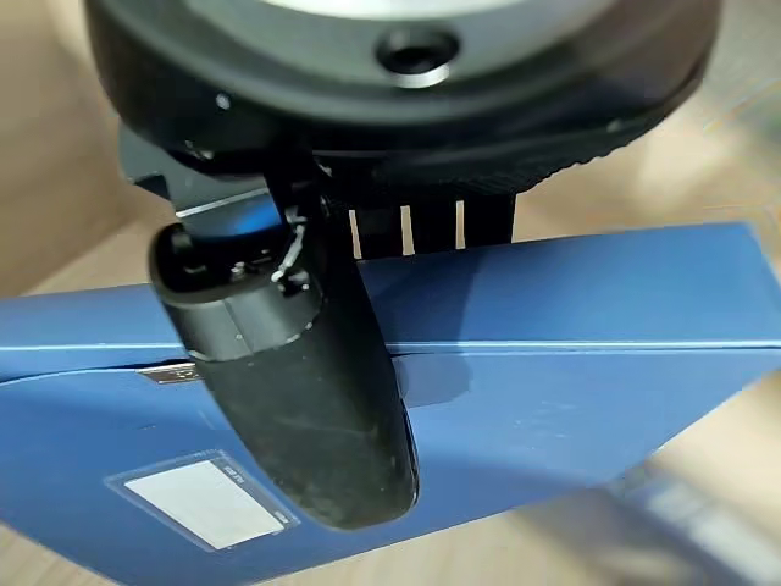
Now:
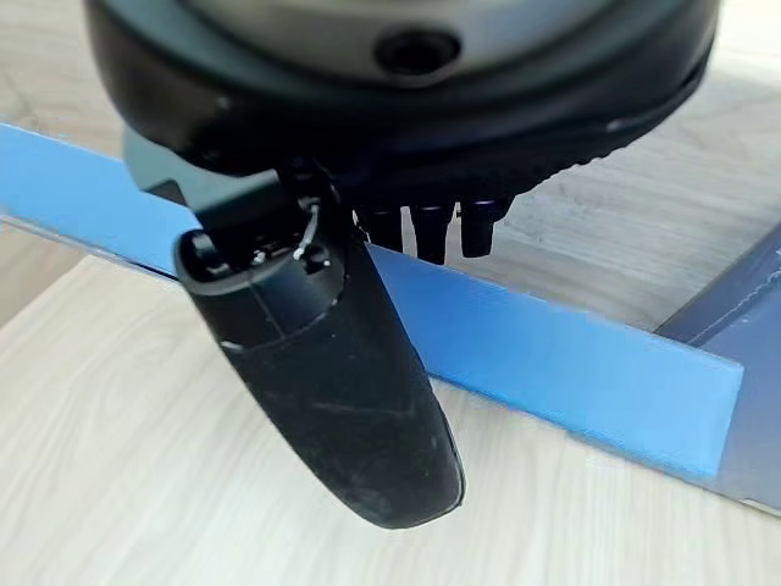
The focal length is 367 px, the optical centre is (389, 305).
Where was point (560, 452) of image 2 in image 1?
hidden
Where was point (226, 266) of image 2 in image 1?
on the gripper
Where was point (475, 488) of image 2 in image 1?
hidden
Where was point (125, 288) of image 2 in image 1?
[138, 267]
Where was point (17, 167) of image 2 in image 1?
hidden
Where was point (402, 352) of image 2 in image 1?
on the gripper
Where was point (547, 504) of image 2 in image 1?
hidden
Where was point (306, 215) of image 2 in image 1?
on the gripper
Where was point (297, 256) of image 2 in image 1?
moved
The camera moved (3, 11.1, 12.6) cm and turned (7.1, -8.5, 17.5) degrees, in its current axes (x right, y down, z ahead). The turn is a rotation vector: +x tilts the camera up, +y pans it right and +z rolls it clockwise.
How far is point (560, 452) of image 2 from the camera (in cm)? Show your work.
In image 1: hidden, so can't triangulate
Depth by eye ≈ 27.5 cm
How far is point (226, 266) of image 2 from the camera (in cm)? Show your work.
In image 1: it moves with the camera, so can't triangulate
Depth by eye ≈ 5.9 cm
